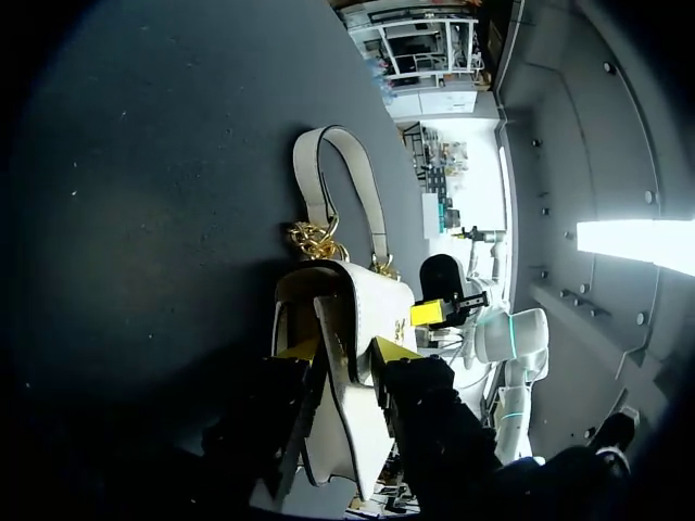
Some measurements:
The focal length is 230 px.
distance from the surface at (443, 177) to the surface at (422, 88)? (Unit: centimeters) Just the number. 218.8
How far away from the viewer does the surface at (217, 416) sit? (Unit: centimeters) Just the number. 6.8
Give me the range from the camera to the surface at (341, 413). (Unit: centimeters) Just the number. 8.5
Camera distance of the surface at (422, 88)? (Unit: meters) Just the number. 3.384
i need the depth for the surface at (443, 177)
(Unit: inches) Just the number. 192.0
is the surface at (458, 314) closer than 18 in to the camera Yes.
